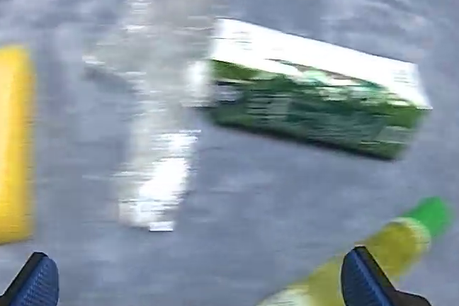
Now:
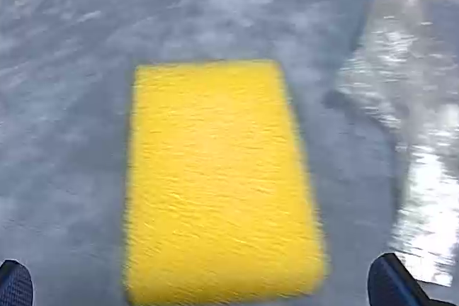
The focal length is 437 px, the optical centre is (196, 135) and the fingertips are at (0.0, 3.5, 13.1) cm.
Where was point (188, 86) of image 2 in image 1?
out of view
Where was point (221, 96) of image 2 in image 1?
out of view
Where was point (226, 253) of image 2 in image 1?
out of view
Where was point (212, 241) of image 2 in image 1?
out of view
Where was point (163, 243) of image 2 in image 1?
out of view
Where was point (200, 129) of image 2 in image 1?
out of view
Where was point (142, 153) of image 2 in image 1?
out of view
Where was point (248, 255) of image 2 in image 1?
out of view
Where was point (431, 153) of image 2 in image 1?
[157, 106]
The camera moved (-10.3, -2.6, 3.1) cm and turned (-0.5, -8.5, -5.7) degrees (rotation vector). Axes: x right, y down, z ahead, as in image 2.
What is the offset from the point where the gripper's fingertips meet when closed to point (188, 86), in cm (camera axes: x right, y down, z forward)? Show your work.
Match in image 1: out of view, so can't triangulate
Depth ~ 21.4 cm
Right of the camera = (x - centre x) * depth / focal length = (188 - 196) * 21.4 / 437 = -0.4 cm
Down from the camera = (y - centre y) * depth / focal length = (86 - 135) * 21.4 / 437 = -2.4 cm
From the fingertips = (right, down, depth) - fingertips = (-0.4, -2.4, 21.4) - (0.0, 3.5, 13.1) = (-0.4, -5.9, 8.3) cm
Is that point where the fingertips would close? no
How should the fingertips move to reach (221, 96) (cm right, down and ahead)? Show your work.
Match in image 1: out of view, so can't triangulate
Depth ~ 21.0 cm
Right of the camera = (x - centre x) * depth / focal length = (221 - 196) * 21.0 / 437 = 1.2 cm
Down from the camera = (y - centre y) * depth / focal length = (96 - 135) * 21.0 / 437 = -1.9 cm
From the fingertips = (right, down, depth) - fingertips = (1.2, -1.9, 21.0) - (0.0, 3.5, 13.1) = (1.2, -5.4, 7.9) cm
Is that point where the fingertips would close? no
